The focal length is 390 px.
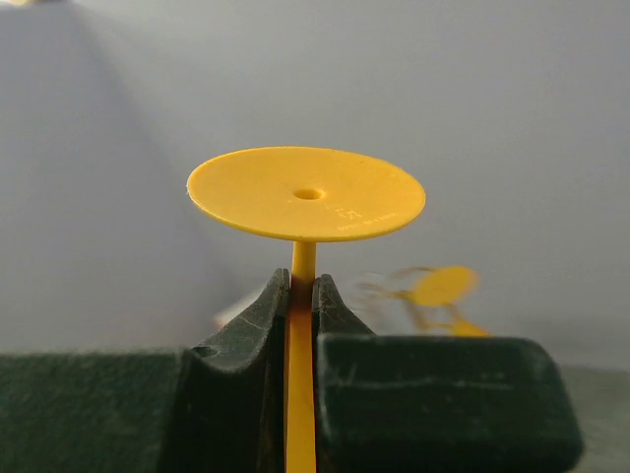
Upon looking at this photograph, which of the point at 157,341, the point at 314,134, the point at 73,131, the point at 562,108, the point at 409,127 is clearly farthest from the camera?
the point at 157,341

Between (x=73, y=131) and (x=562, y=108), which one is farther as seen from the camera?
(x=73, y=131)

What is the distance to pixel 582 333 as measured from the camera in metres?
0.638

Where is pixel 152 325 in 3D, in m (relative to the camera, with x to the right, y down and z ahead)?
(-0.353, 0.190, 0.798)

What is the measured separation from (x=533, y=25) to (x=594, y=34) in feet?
0.207

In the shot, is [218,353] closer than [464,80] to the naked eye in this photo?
Yes

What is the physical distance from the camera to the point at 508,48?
1.516 feet

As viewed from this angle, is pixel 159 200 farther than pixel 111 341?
Yes

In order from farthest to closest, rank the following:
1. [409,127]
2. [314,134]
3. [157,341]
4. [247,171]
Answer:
[157,341]
[314,134]
[409,127]
[247,171]

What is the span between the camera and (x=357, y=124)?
605mm

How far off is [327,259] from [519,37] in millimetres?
507

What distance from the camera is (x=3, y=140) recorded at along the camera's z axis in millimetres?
624

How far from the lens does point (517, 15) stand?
0.439 meters

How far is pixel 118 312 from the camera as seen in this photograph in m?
0.745

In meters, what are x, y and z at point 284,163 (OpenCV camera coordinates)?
(-0.013, -0.025, 0.137)

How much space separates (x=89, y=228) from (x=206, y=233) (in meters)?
0.266

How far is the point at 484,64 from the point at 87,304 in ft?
2.467

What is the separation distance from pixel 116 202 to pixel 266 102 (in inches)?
14.45

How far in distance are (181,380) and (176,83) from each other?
31.00 inches

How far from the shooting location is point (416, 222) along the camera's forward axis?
0.663m

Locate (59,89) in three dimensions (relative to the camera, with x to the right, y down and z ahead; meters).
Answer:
(-0.478, -0.263, 0.696)

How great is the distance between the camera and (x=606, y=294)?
580 mm

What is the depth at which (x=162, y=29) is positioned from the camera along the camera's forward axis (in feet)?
2.174
